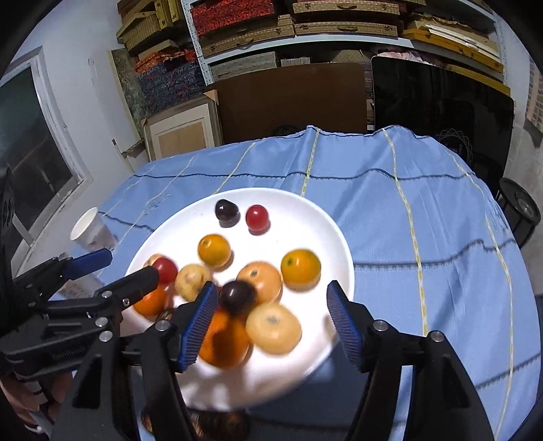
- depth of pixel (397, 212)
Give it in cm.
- about 24cm
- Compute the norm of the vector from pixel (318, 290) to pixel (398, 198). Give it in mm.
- about 182mm
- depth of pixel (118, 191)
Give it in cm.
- about 48cm
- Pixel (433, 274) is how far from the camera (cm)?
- about 17cm
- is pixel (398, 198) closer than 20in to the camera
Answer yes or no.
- yes
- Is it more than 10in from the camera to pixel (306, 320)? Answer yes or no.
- no
